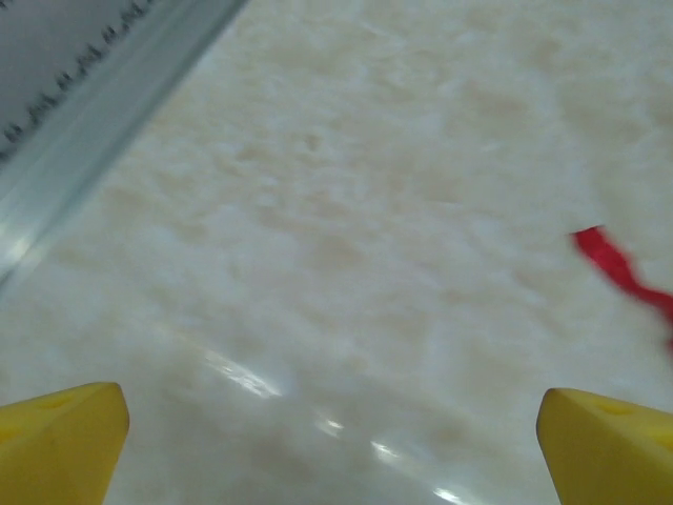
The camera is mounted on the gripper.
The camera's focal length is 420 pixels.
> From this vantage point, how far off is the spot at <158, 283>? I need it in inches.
10
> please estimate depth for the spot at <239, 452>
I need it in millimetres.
228
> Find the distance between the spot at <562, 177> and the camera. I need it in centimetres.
31
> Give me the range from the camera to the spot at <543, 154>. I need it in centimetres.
31
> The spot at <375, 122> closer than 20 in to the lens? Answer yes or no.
Yes
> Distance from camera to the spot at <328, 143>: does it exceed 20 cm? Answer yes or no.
Yes
